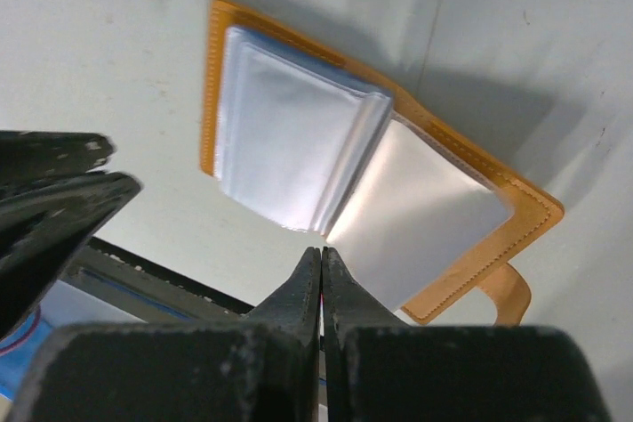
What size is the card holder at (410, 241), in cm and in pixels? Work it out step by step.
Actual size ≈ 19.4 cm
Edge pixels: (206, 65), (529, 291)
Size in the image = √((529 − 206)² + (291 − 65)²) = 394 px
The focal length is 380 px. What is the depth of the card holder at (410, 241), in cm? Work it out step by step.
Distance = focal length × actual size / size in the image = 380 × 19.4 / 394 = 18.7 cm
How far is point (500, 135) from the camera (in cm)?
14.8
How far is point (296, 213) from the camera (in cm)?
20.3
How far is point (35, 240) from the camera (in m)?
0.14
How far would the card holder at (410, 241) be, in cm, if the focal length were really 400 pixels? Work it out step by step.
Distance = focal length × actual size / size in the image = 400 × 19.4 / 394 = 19.7 cm
